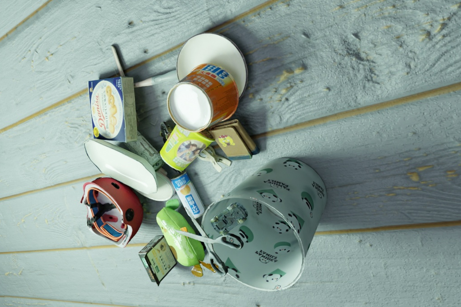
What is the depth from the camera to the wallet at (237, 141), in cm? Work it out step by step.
Edges: (220, 123), (247, 158)
Real size across the view: about 11.1 cm
Apparent size = sqrt((247 - 220)^2 + (158 - 123)^2) = 44 px
Focal length: about 410 px
Depth = focal length * real size / apparent size = 410 * 11.1 / 44 = 103.4 cm
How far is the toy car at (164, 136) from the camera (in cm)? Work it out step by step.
Edges: (163, 121), (179, 174)
Real size across the view: about 15.7 cm
Apparent size = sqrt((179 - 163)^2 + (174 - 121)^2) = 55 px
Depth = focal length * real size / apparent size = 410 * 15.7 / 55 = 117.0 cm
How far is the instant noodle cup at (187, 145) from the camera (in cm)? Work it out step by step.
Edges: (170, 167), (207, 131)
Real size across the view: about 13.2 cm
Apparent size = sqrt((207 - 170)^2 + (167 - 131)^2) = 52 px
Depth = focal length * real size / apparent size = 410 * 13.2 / 52 = 104.1 cm
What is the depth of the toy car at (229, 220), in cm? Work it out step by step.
Edges: (214, 229), (244, 208)
Real size across the view: about 7.5 cm
Apparent size = sqrt((244 - 214)^2 + (229 - 208)^2) = 37 px
Depth = focal length * real size / apparent size = 410 * 7.5 / 37 = 83.1 cm
